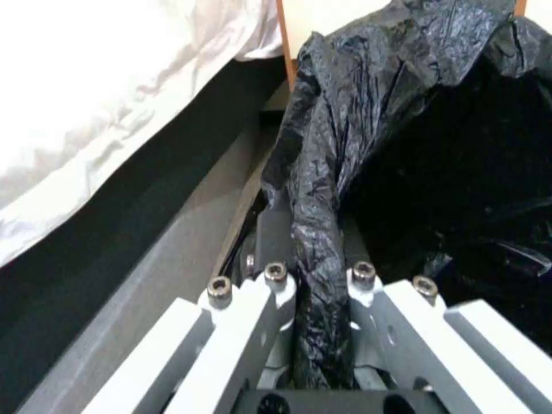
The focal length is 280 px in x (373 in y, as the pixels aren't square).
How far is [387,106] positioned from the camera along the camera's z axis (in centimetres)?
11.5

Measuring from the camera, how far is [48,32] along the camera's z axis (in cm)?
25.6

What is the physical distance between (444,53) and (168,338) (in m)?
0.141

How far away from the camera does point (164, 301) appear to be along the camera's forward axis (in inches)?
18.68

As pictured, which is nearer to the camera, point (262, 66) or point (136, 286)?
point (136, 286)

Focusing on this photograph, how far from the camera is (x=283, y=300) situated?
90 millimetres

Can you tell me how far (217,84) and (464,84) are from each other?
1.489ft

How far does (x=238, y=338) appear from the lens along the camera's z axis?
0.071 m

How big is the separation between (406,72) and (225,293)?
0.326 feet

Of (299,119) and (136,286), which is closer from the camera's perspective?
(299,119)

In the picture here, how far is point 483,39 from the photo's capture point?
0.125 metres

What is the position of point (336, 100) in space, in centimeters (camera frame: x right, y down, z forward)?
(2.5, -3.3, 11.5)

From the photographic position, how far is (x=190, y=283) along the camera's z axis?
550 millimetres

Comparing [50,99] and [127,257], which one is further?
[127,257]

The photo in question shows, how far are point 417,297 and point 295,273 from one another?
3.8 cm

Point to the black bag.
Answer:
(402, 143)

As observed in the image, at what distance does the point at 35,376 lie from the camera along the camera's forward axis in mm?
314

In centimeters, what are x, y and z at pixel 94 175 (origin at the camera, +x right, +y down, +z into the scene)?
(-20.7, -2.7, 31.8)
